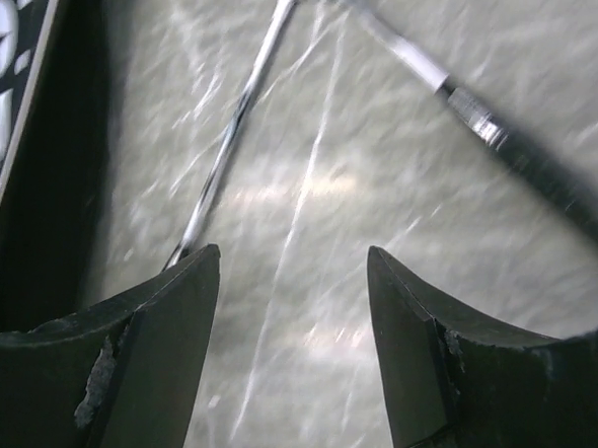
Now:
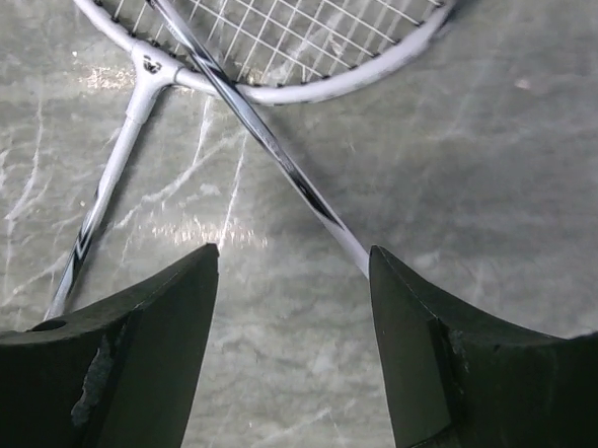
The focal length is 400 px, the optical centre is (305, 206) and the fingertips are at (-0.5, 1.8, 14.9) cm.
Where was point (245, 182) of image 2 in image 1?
[342, 50]
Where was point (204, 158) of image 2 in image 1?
[316, 42]
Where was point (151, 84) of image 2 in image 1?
out of view
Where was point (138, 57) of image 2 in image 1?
out of view
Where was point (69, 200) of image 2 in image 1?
[235, 86]
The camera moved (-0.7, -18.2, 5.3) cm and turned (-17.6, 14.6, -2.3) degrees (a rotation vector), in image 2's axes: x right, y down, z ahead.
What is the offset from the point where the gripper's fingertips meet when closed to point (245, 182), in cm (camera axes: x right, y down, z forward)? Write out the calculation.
In image 1: (342, 50)
Lens distortion: small
Corrected for the turn = (342, 50) rotated by (17.6, -14.6, 2.3) degrees = (246, -119)
Shift in y = -119 − 182 = -301 px
Pixels from centre = -119 − 206 = -325 px
Depth = (focal length × move down − pixels from centre × move ahead) / shift = (400 × (-18.2) − (-325) × 5.3) / (-301) = (-7280 − (-1722.5)) / (-301) = -5557.5 / (-301) = 18.5 cm
Right of the camera = (x − centre x) × depth / focal length = (245 − 305) × 18.5 / 400 = -2.8 cm
Down from the camera = (y − centre y) × depth / focal length = (182 − 206) × 18.5 / 400 = -1.1 cm
Offset = (right, down, depth) − fingertips = (-2.8, -1.1, 18.5) − (-0.5, 1.8, 14.9) = (-2.3, -2.9, 3.6) cm
Between the fingers? no
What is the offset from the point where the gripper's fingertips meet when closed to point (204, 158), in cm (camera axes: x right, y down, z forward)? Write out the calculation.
In image 1: (316, 42)
Lens distortion: small
Corrected for the turn = (316, 42) rotated by (17.6, -14.6, 2.3) degrees = (214, -138)
Shift in y = -138 − 158 = -296 px
Pixels from centre = -138 − 206 = -344 px
Depth = (focal length × move down − pixels from centre × move ahead) / shift = (400 × (-18.2) − (-344) × 5.3) / (-296) = (-7280 − (-1823.2)) / (-296) = -5456.8 / (-296) = 18.4 cm
Right of the camera = (x − centre x) × depth / focal length = (204 − 305) × 18.4 / 400 = -4.6 cm
Down from the camera = (y − centre y) × depth / focal length = (158 − 206) × 18.4 / 400 = -2.2 cm
Offset = (right, down, depth) − fingertips = (-4.6, -2.2, 18.4) − (-0.5, 1.8, 14.9) = (-4.1, -4.0, 3.5) cm
Between the fingers? no
